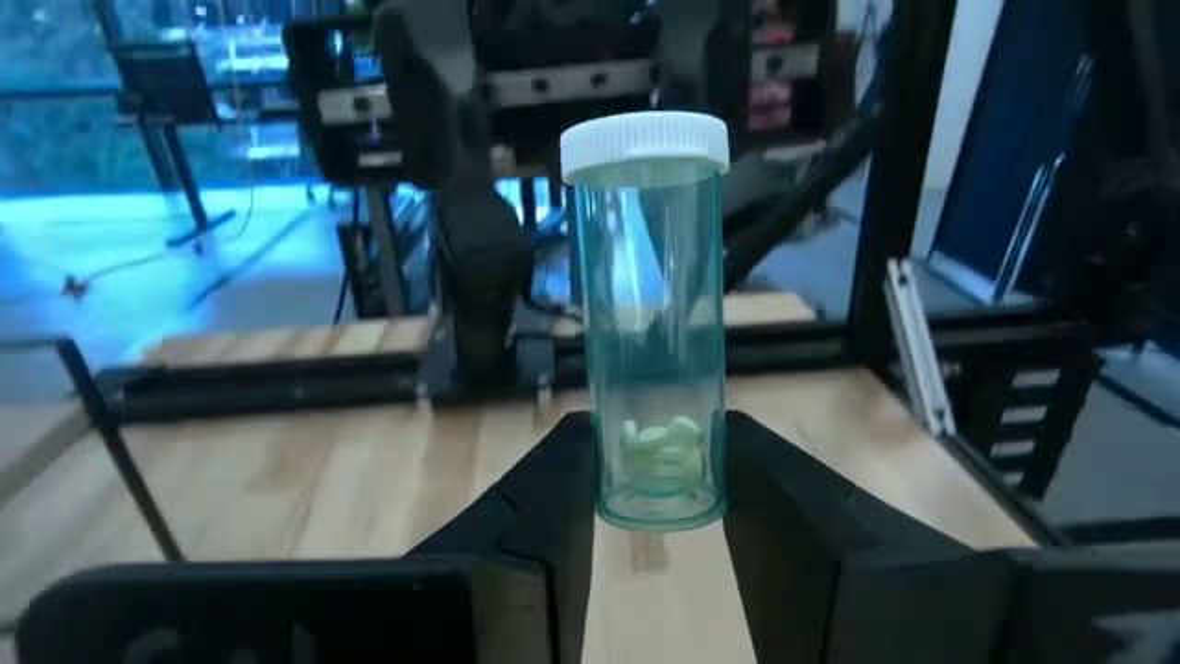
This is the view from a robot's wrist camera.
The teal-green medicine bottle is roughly 2.2 centimetres across.
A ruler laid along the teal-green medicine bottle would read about 6.5 centimetres.
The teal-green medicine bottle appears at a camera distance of 9.0 centimetres.
